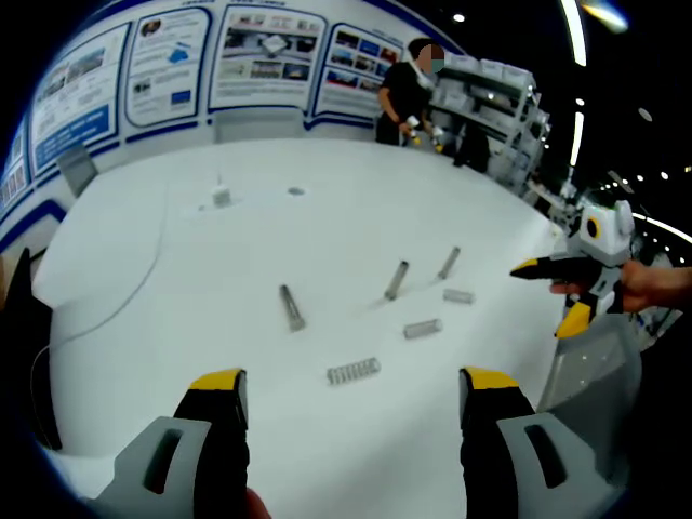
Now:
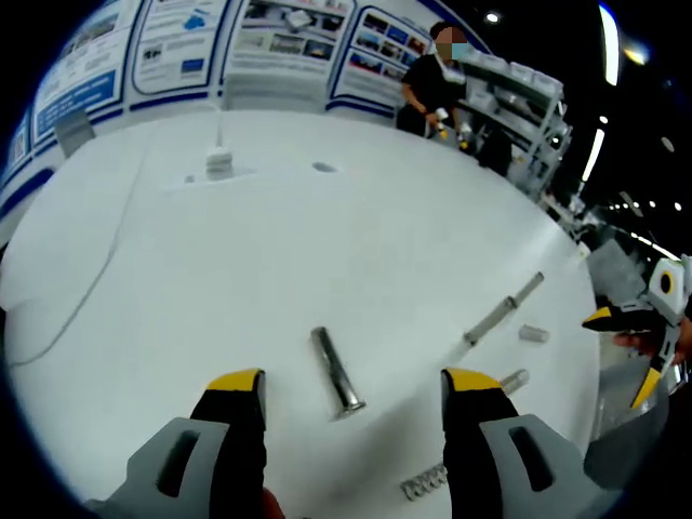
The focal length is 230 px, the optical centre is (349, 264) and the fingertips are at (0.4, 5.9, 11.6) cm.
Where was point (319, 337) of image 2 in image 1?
[284, 298]
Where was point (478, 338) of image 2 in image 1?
[398, 295]
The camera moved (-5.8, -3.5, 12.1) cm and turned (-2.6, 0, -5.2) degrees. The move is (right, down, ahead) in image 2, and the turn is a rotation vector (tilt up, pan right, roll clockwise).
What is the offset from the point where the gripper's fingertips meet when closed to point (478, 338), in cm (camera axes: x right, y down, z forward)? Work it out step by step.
In image 1: (398, 295)
Lens distortion: too large to triangulate
Depth by eye ≈ 17.5 cm
Right of the camera ≈ 11.5 cm
Down from the camera ≈ 6.7 cm
Offset = (right, down, depth) - fingertips = (11.5, 6.7, 17.5) - (0.4, 5.9, 11.6) = (11.1, 0.8, 5.9) cm
Would closing now pinch that exact spot? no
